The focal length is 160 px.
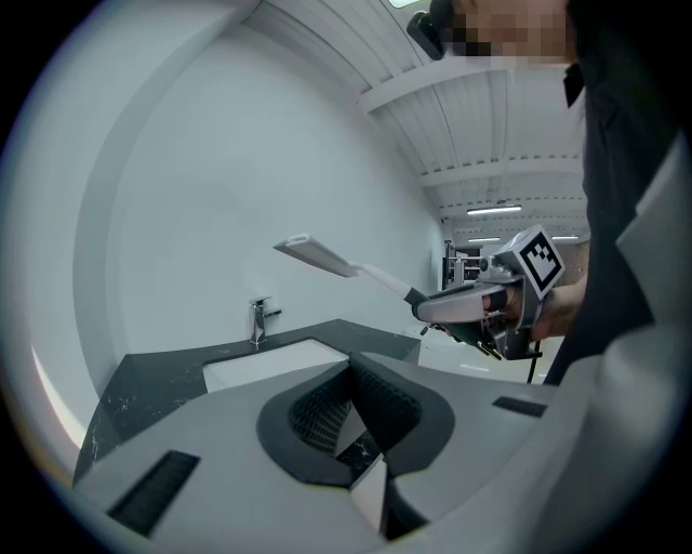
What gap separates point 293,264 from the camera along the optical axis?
0.693m

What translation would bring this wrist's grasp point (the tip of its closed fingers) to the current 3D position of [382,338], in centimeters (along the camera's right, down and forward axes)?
(13.4, 19.9, 52.5)

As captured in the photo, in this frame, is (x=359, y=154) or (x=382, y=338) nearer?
(x=382, y=338)

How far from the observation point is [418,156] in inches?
68.80

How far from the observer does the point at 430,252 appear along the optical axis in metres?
2.292

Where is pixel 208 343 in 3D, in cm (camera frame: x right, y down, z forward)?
(-47.7, 23.0, 43.6)

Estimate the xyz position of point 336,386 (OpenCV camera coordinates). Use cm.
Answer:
(-0.6, 6.5, 8.5)

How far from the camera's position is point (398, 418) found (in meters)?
0.060

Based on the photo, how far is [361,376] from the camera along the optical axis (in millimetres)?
90

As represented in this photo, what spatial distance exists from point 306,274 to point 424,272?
5.840 feet

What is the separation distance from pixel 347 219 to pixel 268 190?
0.482m

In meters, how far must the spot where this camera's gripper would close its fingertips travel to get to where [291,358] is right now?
0.474

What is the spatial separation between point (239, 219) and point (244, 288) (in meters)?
0.255

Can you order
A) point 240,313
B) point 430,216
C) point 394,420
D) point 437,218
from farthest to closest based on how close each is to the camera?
point 437,218 → point 430,216 → point 240,313 → point 394,420

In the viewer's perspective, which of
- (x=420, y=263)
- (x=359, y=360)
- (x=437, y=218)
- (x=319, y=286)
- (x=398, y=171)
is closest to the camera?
(x=359, y=360)

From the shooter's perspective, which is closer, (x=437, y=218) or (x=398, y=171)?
(x=398, y=171)

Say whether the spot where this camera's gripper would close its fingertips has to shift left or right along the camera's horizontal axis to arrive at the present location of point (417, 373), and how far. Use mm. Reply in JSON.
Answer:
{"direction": "right", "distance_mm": 30}

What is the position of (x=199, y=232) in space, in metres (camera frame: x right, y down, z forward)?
(-0.482, -0.145, 0.415)

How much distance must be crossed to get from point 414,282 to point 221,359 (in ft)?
5.930

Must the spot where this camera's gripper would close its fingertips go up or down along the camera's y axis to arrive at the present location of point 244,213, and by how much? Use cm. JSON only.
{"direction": "up", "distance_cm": 28.8}

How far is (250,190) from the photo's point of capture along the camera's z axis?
0.534 m

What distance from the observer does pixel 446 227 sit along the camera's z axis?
127.26 inches

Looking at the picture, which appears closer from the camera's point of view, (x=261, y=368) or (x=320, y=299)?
(x=261, y=368)

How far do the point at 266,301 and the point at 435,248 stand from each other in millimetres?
2672

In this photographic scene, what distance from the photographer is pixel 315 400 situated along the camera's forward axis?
0.222 feet

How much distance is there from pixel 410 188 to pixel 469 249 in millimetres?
2574

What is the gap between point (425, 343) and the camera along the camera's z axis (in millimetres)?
1292
